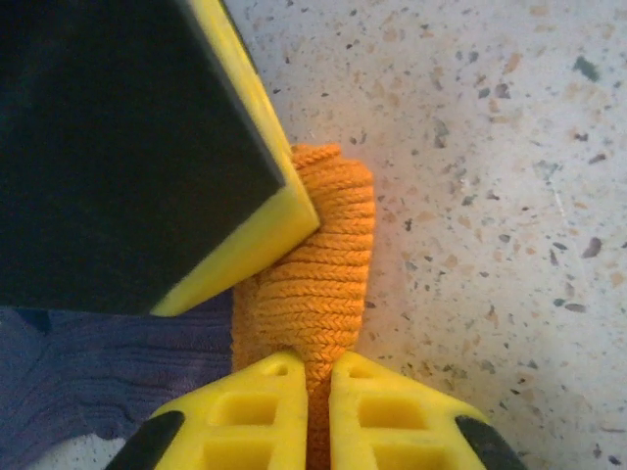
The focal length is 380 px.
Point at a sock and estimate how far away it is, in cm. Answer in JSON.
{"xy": [301, 304], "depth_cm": 8.7}
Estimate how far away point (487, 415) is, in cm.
8.1
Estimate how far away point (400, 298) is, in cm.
9.2
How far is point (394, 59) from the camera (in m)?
0.093
